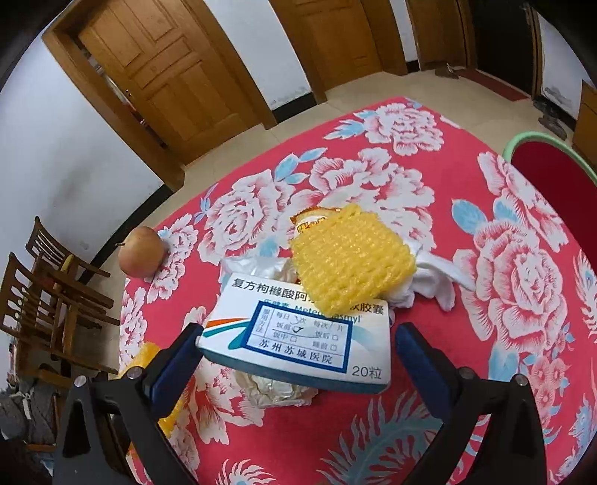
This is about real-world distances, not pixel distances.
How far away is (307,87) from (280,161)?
62.36 inches

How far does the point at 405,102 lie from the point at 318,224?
0.285 m

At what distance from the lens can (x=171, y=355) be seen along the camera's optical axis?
7.8 cm

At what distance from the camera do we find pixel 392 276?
0.100m

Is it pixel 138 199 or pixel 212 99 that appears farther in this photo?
pixel 138 199

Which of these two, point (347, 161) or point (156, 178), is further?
point (156, 178)

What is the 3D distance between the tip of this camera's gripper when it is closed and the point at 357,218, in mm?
72

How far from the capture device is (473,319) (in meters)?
0.120

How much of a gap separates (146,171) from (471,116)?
230.5cm

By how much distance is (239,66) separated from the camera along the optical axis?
1.074m

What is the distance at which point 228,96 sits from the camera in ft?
4.499

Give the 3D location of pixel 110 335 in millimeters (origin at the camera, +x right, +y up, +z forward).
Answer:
(-1342, -545, 1149)

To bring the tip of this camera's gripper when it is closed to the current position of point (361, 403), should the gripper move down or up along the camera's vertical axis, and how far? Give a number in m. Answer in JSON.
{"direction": "down", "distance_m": 0.058}

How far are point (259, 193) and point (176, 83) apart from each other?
1.771 m

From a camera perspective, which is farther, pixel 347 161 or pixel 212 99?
pixel 212 99

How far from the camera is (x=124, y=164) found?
1233mm

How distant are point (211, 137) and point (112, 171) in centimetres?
87.4

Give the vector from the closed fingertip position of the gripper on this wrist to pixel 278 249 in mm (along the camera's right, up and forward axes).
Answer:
(-20, 46, 81)

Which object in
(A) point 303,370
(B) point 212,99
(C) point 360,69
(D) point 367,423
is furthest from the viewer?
(C) point 360,69

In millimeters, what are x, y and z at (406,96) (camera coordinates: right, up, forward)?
(769, 1168, 1202)

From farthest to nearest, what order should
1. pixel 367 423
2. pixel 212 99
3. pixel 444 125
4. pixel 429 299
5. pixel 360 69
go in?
1. pixel 360 69
2. pixel 212 99
3. pixel 444 125
4. pixel 429 299
5. pixel 367 423

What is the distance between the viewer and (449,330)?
0.409 feet

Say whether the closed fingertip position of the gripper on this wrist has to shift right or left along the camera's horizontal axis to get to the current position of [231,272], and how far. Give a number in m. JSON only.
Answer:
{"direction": "left", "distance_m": 0.054}

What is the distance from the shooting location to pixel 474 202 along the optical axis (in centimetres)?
15.7

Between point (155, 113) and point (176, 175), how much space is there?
0.593 meters

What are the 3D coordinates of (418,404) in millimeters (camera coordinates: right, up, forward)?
(75, -92, 110)

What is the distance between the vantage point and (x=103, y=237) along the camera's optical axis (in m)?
1.537
